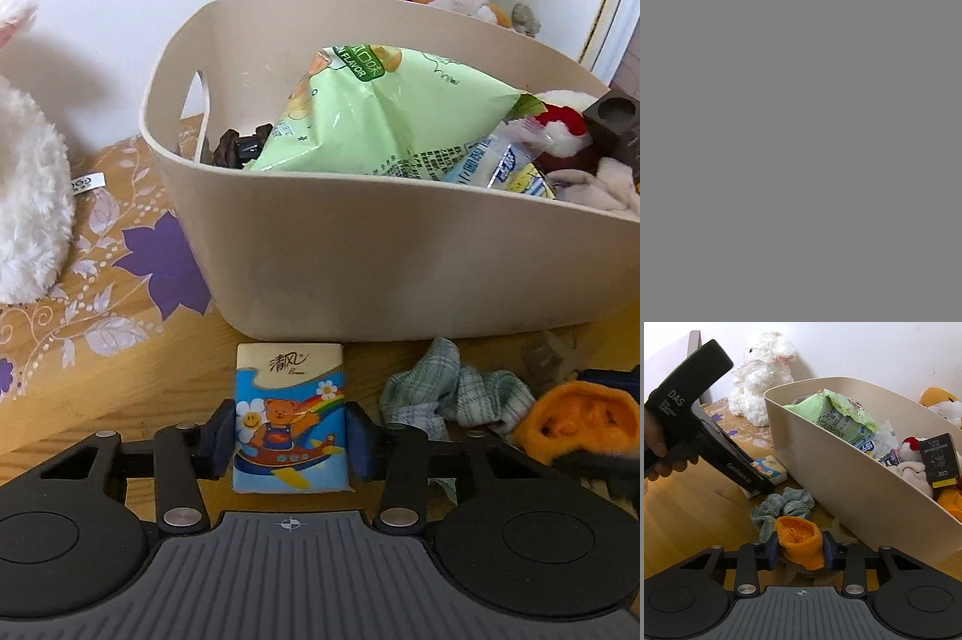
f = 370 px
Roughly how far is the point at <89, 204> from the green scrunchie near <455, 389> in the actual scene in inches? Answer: approximately 10.3 in
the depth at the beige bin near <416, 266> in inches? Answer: approximately 4.3 in
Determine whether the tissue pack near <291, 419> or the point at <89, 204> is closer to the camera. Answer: the tissue pack near <291, 419>
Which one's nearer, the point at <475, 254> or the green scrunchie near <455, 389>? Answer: the point at <475, 254>
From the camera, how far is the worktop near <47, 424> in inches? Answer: approximately 5.9 in
